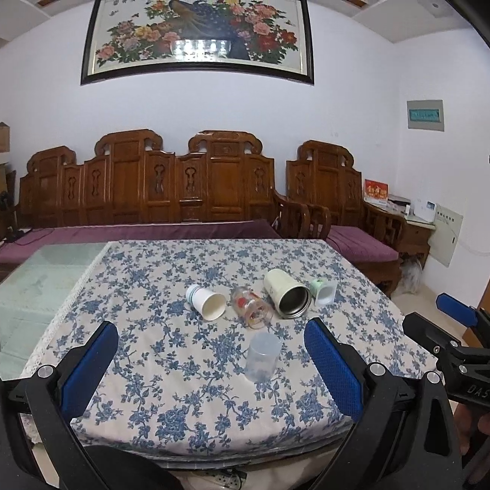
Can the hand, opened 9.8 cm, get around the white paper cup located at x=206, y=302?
Yes
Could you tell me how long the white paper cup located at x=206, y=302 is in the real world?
Approx. 10.3 cm
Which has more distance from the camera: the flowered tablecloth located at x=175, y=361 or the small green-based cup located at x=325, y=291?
The small green-based cup
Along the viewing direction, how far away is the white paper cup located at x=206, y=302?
Approx. 50.8 cm
